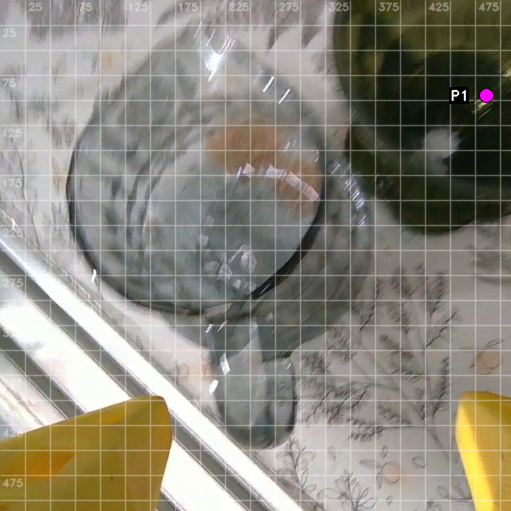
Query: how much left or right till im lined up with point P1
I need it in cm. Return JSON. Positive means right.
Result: {"right_cm": 8.1}
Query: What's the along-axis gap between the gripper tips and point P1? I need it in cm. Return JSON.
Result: {"value_cm": 13.0}
